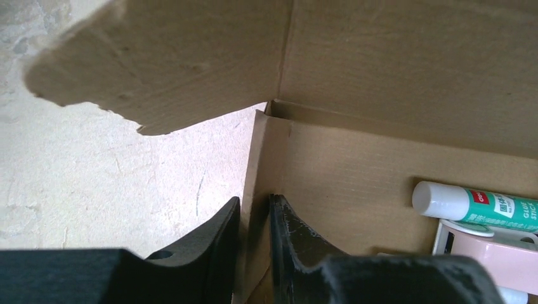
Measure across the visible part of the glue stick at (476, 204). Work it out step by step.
Actual span ≈ 1.8 cm
Endpoints: (473, 223), (479, 190)
Span in pixels = √((479 - 473)² + (223 - 190)²) = 34 px
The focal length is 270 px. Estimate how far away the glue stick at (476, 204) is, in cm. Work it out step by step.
Distance from the camera = focal length × actual span / span in pixels = 270 × 1.8 / 34 = 14.3 cm
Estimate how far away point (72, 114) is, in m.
0.213
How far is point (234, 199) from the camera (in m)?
0.145
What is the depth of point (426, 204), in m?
0.150
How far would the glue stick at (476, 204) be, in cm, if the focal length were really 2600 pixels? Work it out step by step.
Distance from the camera = focal length × actual span / span in pixels = 2600 × 1.8 / 34 = 137.6 cm
